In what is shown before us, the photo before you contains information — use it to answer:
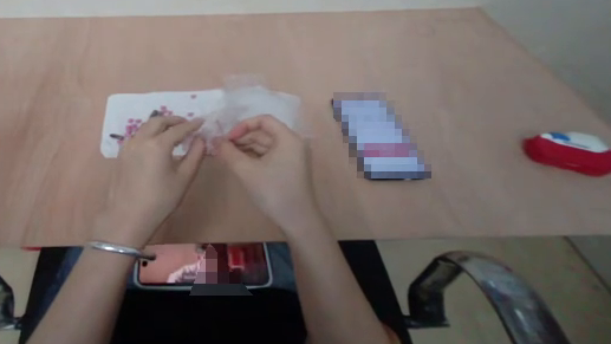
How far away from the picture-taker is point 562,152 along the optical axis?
590 mm

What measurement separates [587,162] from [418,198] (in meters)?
0.216

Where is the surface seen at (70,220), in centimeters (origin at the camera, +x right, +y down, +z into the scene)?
(-25.8, 7.9, 41.5)

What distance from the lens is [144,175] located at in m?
0.283

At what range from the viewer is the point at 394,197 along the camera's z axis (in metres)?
0.523

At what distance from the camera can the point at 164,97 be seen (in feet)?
1.704

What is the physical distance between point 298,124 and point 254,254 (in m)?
0.216

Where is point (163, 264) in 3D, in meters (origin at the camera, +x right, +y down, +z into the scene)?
(-0.159, 0.138, 0.456)

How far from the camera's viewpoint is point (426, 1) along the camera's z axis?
719mm

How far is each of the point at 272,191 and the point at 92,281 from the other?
14.9 centimetres

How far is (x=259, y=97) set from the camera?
544 millimetres

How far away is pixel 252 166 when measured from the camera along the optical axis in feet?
1.011

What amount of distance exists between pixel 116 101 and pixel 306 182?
34.6 cm

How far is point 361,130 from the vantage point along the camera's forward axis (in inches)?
21.88

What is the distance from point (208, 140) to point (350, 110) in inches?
10.76

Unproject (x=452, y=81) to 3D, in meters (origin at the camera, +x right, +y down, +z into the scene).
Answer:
(0.217, -0.184, 0.642)

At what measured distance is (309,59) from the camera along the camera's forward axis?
616mm

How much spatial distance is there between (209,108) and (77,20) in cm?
38.0
